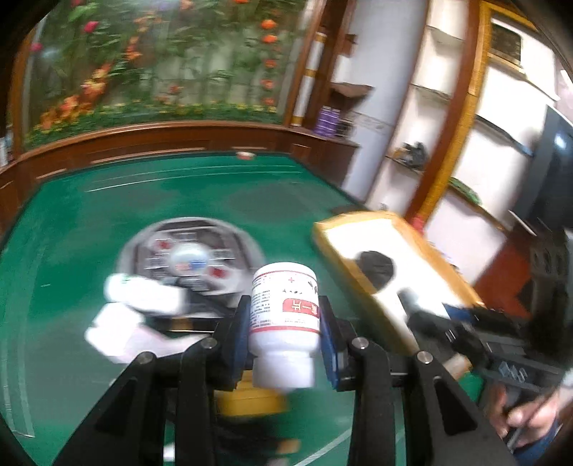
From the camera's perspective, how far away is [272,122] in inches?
53.74

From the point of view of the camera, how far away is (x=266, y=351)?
76mm

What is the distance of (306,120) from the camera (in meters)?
1.54

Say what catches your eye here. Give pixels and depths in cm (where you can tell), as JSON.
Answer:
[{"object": "white pill bottle", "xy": [284, 312], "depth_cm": 7.9}, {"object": "green table", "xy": [89, 215]}]

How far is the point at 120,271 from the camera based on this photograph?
0.22 m

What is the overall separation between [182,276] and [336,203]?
39.1 cm

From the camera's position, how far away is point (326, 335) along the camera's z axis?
7.7 cm

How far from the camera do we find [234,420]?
13.8cm

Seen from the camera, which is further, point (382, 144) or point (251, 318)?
point (382, 144)

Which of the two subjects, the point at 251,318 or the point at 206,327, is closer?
the point at 251,318

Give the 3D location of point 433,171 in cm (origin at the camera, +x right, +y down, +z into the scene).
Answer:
(89.6, -42.3, 105.1)

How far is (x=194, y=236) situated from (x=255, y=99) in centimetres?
132.5

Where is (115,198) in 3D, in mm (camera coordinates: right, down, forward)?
(-332, -87, 335)

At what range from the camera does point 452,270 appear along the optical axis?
0.949ft

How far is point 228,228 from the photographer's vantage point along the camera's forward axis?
341 mm

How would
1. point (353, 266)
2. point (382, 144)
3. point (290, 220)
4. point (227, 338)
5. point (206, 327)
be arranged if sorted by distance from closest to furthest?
point (227, 338), point (206, 327), point (353, 266), point (290, 220), point (382, 144)

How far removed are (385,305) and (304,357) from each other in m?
0.20

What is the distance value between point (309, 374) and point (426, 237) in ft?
4.94
